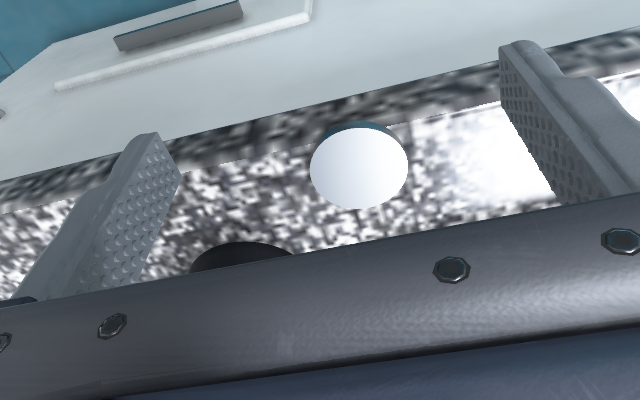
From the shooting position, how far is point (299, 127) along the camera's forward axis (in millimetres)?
348

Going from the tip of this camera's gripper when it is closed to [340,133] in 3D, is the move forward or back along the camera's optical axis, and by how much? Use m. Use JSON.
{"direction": "forward", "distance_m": 0.163}

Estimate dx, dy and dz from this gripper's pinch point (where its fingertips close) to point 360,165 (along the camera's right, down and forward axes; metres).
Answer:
(0.027, 0.002, 0.178)

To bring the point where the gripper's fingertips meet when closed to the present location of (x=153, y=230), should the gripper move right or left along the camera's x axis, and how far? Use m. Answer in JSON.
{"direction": "left", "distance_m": 0.052}

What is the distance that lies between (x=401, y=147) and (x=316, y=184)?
67 mm

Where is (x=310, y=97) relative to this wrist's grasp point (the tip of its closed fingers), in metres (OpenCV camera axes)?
(-0.012, -0.089, 0.374)

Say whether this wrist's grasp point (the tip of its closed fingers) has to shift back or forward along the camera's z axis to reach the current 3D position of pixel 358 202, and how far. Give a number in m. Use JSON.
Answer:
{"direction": "forward", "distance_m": 0.199}

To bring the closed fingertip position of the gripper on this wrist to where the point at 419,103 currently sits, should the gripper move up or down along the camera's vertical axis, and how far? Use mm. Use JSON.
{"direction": "up", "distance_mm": 41}

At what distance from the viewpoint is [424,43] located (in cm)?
55.8

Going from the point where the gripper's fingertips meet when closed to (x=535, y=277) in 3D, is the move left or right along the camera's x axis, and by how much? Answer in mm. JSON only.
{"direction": "right", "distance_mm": 25}

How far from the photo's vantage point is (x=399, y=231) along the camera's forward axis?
383 mm

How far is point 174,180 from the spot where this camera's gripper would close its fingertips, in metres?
0.06

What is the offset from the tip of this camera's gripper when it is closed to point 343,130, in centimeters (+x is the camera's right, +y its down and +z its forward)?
(1.5, -2.0, 16.1)

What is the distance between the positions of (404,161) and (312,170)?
65 millimetres

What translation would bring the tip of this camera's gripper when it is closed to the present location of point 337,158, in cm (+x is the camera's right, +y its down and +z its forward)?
(1.1, -0.2, 17.5)

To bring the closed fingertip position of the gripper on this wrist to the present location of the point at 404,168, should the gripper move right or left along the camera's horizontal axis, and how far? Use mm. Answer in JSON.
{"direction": "right", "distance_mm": 59}

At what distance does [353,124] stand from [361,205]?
0.220 ft

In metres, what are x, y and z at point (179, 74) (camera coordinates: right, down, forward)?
(-0.217, -0.194, 0.722)

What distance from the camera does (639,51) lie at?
0.991ft

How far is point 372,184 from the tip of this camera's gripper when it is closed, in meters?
0.19
